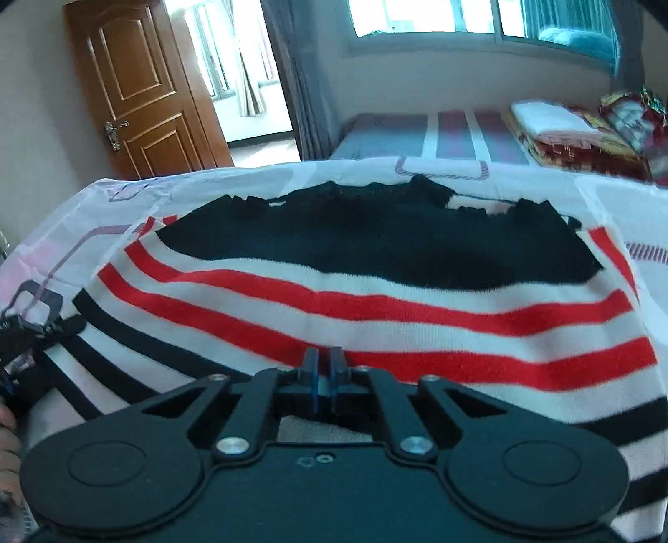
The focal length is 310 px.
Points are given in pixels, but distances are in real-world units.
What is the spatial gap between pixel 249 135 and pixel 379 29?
2297 millimetres

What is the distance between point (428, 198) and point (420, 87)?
1532mm

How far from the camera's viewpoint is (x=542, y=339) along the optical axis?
0.443ft

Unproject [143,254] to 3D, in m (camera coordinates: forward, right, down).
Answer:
(0.262, -0.176, -0.031)

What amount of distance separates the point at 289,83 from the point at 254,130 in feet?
6.67

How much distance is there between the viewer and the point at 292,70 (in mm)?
1351

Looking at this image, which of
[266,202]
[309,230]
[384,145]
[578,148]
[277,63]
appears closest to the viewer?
[309,230]

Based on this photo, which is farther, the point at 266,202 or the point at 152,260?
the point at 266,202

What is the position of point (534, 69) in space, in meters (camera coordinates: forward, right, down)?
(1.073, 1.092, -1.140)

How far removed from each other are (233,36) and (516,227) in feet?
12.18

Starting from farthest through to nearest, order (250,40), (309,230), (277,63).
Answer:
1. (250,40)
2. (277,63)
3. (309,230)

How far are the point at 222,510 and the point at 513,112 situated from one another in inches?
61.89

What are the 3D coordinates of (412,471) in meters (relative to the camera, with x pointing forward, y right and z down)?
(0.051, 0.016, 0.036)

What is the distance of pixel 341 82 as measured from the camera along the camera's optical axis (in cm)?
146.0

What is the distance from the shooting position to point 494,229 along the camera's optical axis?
0.21m

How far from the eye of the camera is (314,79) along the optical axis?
1394 mm

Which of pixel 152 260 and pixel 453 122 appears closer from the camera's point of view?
pixel 152 260

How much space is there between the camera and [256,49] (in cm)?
269.4

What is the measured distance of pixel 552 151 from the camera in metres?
0.79

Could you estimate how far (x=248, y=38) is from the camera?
2.57 meters

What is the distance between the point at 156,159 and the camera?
5.257ft

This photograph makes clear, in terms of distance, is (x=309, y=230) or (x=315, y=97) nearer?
(x=309, y=230)

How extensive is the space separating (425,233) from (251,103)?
3.63 metres
